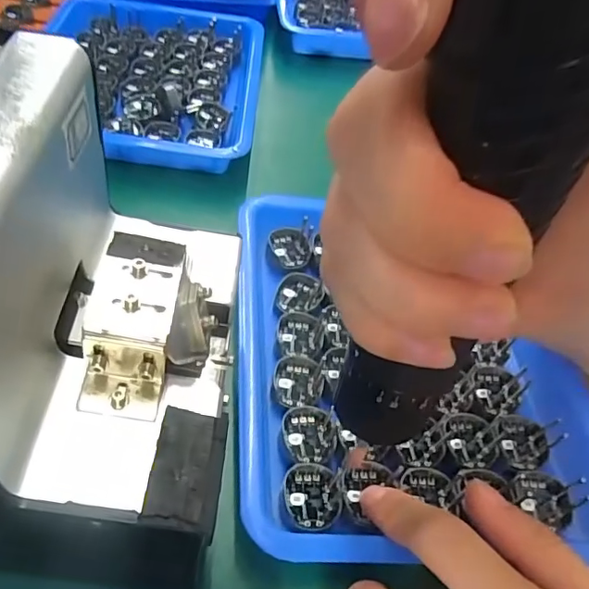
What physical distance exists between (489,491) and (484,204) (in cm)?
13.5

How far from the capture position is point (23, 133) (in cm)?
13.2

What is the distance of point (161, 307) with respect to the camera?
0.158 meters

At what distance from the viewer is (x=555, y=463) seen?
0.813ft

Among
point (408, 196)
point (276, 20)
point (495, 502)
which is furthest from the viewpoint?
point (276, 20)

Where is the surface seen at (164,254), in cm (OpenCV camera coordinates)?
(-4.4, -1.2, 17.2)

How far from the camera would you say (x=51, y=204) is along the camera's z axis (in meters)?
0.189

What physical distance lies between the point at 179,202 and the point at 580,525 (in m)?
0.294

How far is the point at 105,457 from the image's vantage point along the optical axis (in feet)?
0.471

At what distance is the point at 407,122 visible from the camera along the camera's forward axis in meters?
0.114

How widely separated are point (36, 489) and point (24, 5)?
0.512 m

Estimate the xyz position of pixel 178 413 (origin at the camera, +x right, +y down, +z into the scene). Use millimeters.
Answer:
(-37, 38, 157)

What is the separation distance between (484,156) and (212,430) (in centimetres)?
10.3

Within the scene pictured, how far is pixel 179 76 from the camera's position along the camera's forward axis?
43.4 cm

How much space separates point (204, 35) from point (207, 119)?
13.1cm

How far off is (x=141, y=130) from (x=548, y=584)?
0.352 metres

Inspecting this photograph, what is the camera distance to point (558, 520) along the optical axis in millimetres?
235

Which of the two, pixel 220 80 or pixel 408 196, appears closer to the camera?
pixel 408 196

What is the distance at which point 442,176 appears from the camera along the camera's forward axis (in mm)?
115

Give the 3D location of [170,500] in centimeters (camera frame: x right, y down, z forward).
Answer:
(-3.6, 5.9, 13.8)

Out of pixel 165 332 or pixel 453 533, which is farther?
pixel 453 533

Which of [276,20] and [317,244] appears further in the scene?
[276,20]

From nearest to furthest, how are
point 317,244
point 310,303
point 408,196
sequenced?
point 408,196 < point 310,303 < point 317,244
